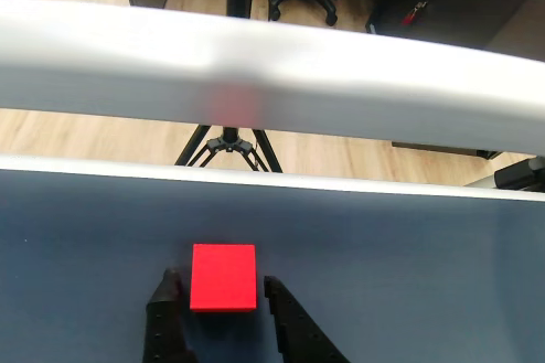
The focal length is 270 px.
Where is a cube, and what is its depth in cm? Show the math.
Location: (223, 277)
Edges: (223, 244), (223, 311)
Span in pixels = 311 - 244 = 67 px
True span: about 3.3 cm
Depth = focal length * true span / span in pixels = 270 * 3.3 / 67 = 13.3 cm
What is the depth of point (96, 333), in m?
0.15
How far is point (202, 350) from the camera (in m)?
0.15
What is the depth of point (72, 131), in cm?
97.6
